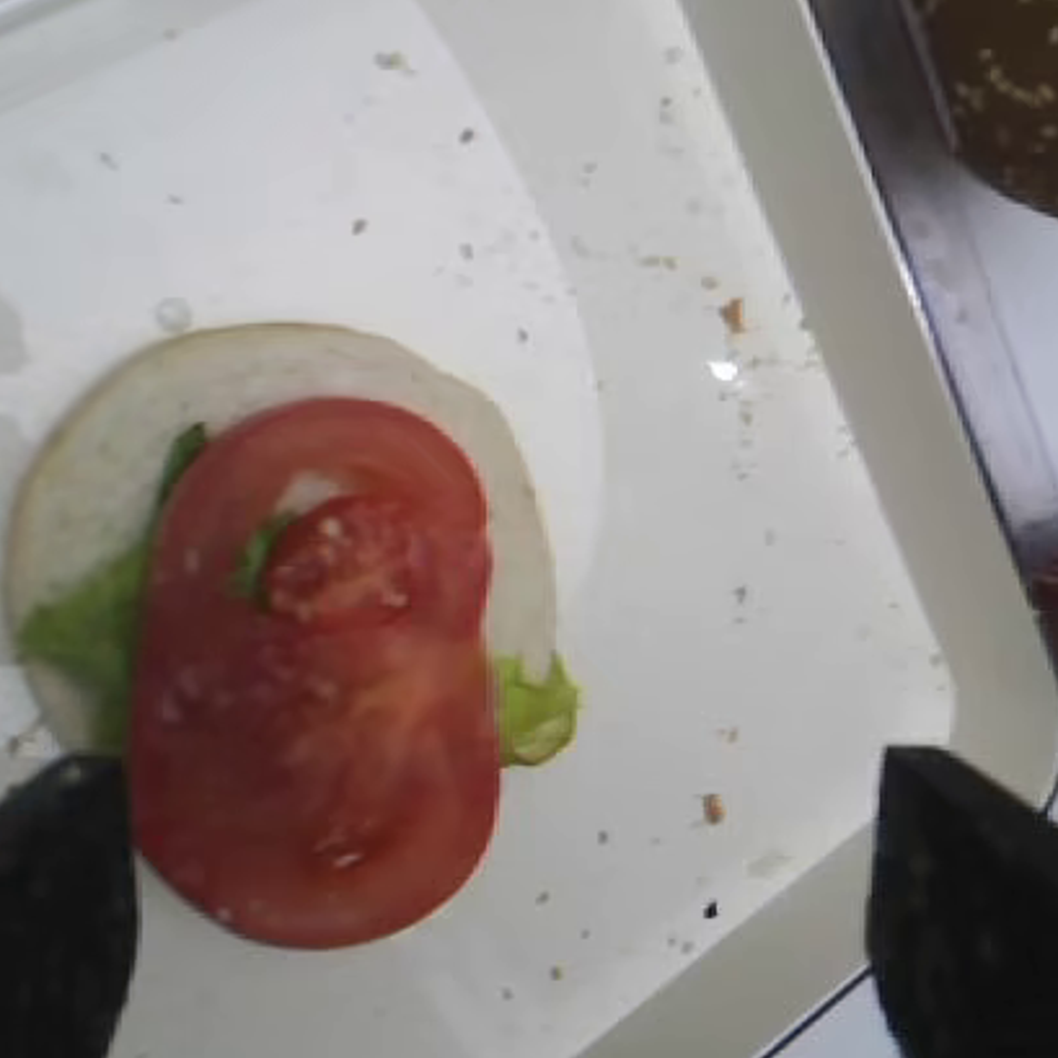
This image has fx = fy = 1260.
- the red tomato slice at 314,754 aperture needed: 60 millimetres
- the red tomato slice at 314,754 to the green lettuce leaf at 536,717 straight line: 51 millimetres
